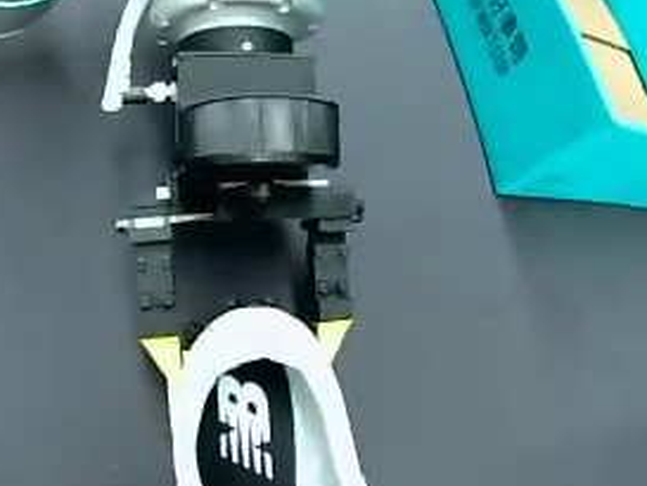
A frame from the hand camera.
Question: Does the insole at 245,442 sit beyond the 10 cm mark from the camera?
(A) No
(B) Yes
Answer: (B)

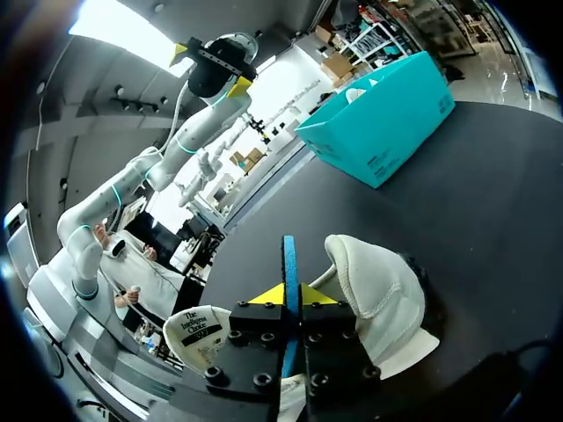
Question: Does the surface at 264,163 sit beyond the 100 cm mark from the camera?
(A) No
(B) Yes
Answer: (B)

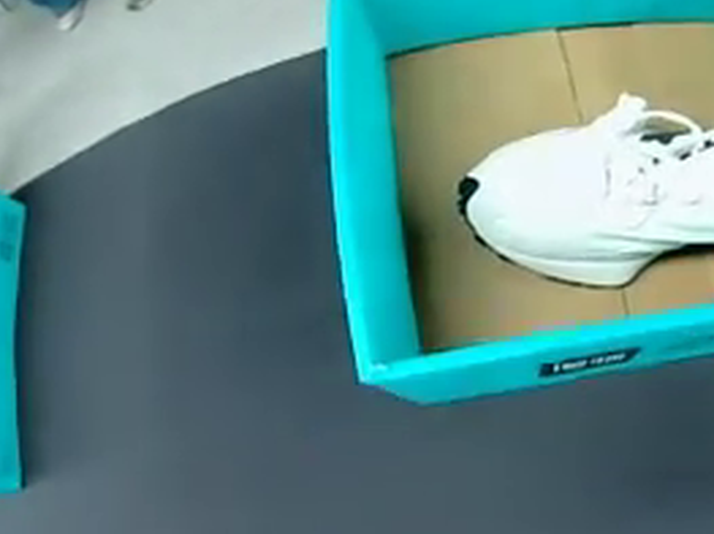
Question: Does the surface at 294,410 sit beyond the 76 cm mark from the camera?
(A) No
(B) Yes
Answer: (A)

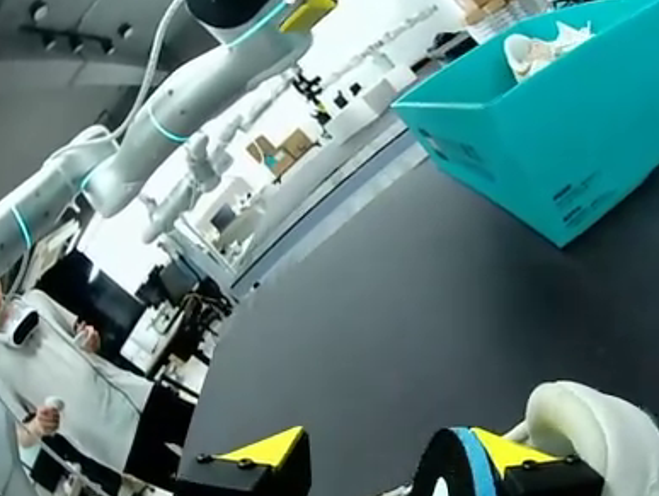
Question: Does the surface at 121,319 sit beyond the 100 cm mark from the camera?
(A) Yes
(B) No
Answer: (A)

